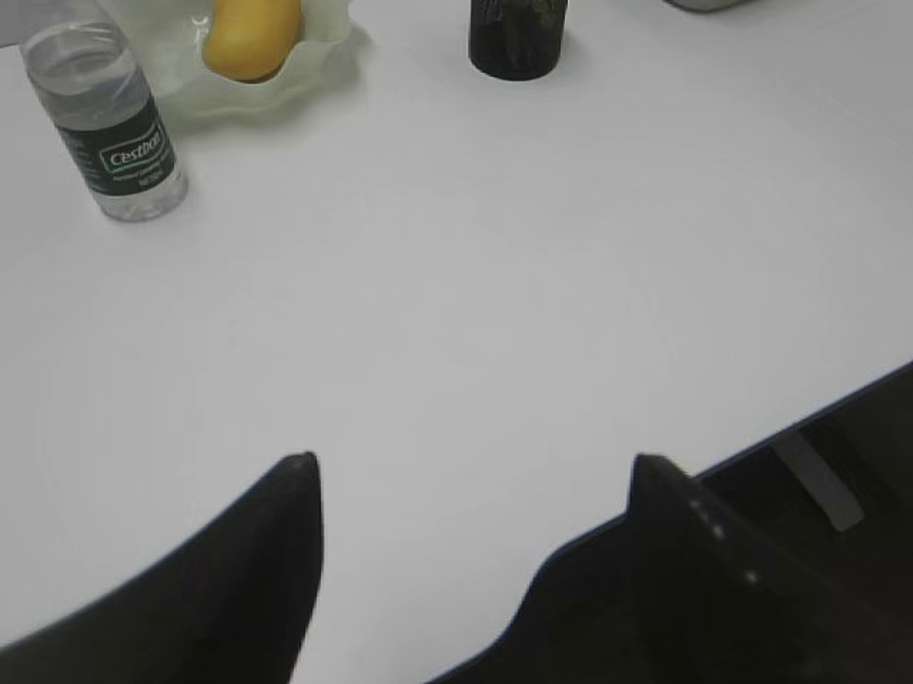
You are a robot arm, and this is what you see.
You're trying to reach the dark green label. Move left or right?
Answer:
left
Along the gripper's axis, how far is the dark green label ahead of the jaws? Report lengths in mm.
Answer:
326
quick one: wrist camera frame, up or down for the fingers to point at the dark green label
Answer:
up
